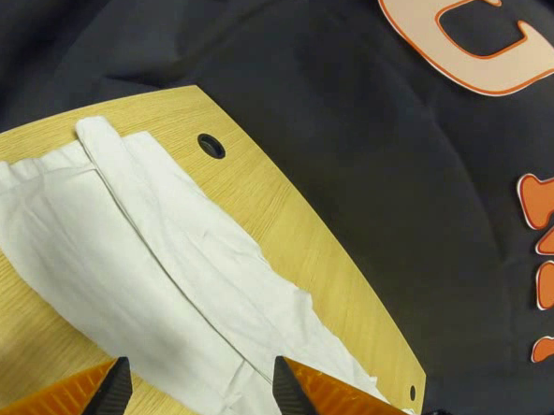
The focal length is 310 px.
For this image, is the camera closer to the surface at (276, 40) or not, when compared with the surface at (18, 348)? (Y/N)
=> N
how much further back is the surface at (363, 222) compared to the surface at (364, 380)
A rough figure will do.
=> Approx. 170 mm
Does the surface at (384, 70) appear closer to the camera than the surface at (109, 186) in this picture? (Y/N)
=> N
